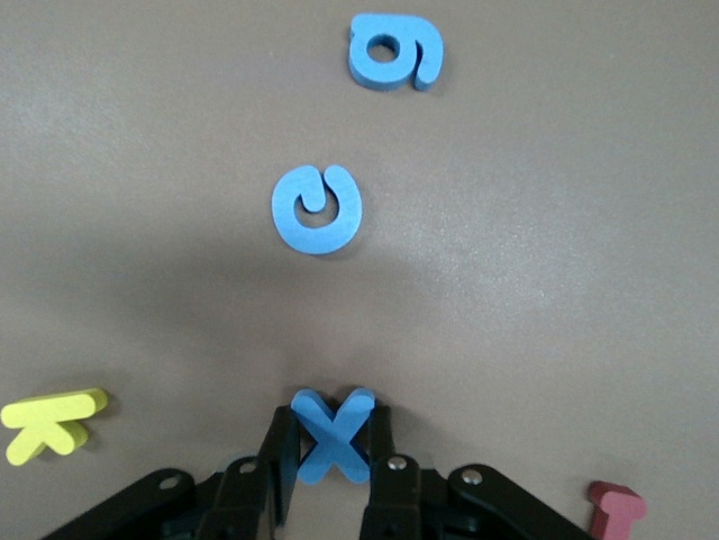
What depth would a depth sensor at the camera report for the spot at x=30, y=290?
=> Approximately 15.8 centimeters.
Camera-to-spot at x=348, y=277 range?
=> Approximately 15.9 centimeters.
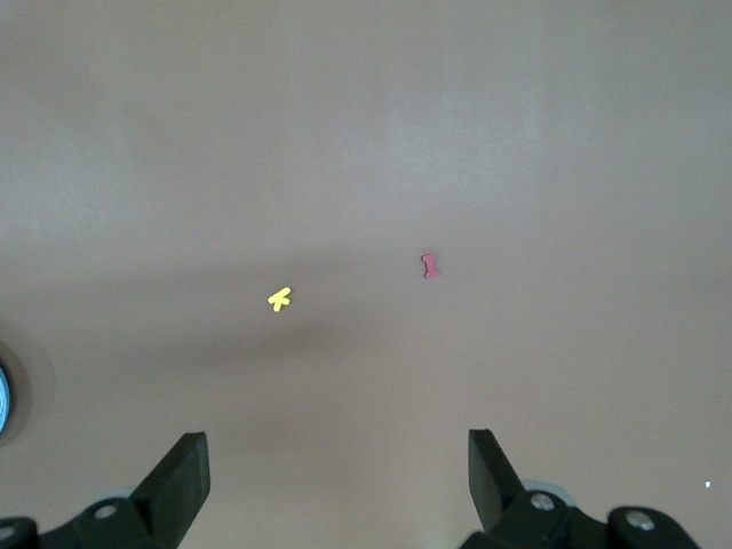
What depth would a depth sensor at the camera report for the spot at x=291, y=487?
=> Approximately 65.2 centimeters.
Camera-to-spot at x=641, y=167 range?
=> Approximately 57.6 centimeters.
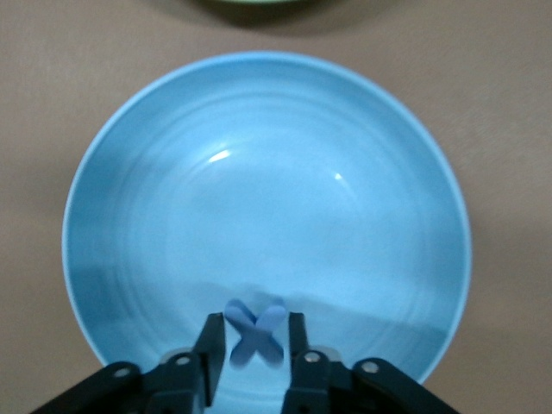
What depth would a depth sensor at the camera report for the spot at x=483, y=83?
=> Approximately 17.1 centimeters.
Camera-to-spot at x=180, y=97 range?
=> Approximately 15.8 centimeters.
